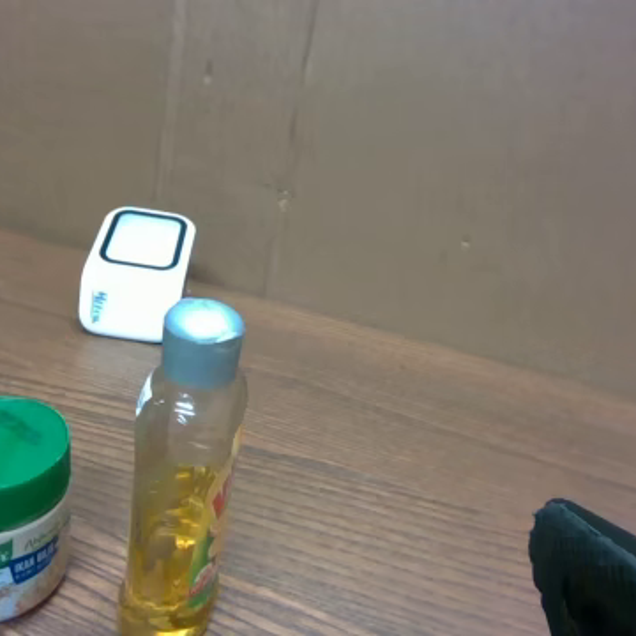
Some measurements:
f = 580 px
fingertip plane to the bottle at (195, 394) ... 0.11 m
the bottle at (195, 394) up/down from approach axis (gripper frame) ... 0.05 m down
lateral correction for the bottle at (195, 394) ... left
